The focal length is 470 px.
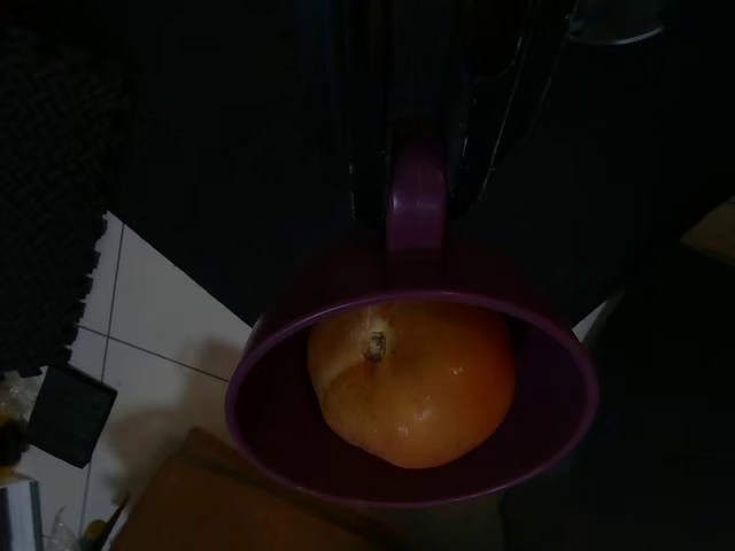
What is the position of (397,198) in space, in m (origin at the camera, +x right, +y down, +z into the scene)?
(0.005, -0.011, 0.072)

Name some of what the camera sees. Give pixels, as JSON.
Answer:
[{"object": "purple cup", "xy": [414, 378]}]

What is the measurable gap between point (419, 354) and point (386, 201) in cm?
4.6

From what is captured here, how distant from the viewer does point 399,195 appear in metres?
0.07

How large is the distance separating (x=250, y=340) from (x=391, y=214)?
44 mm

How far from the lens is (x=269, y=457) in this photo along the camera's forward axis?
0.385 feet

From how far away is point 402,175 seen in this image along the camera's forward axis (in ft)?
0.23

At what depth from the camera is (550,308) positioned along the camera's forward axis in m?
0.09

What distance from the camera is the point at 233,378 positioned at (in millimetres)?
95

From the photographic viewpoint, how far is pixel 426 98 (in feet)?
0.25

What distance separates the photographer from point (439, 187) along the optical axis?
72 millimetres

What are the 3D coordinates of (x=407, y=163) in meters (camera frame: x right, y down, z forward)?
(0.006, -0.016, 0.072)

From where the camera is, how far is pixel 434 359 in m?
0.11
